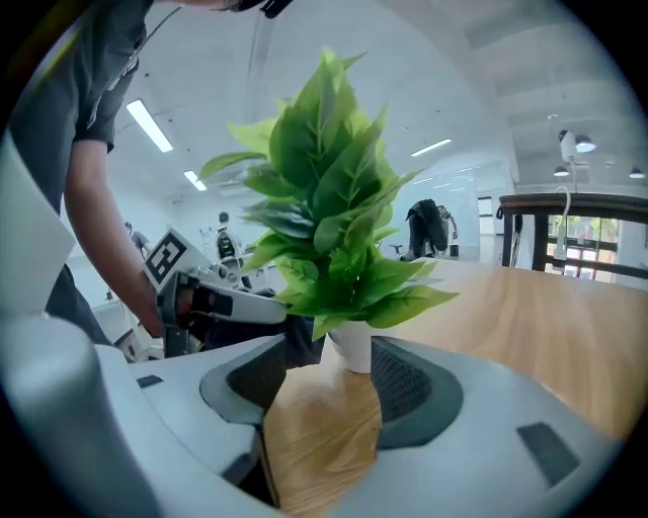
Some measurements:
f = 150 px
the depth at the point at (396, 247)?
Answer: 202.0 centimeters
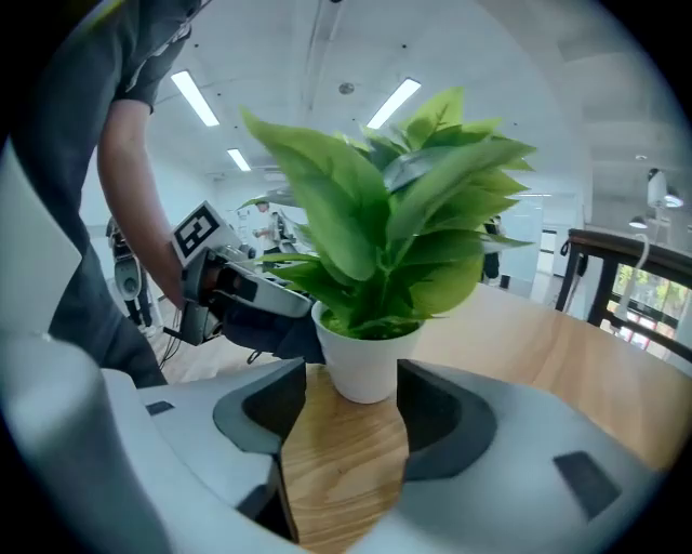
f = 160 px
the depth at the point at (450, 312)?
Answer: 36.6 centimeters
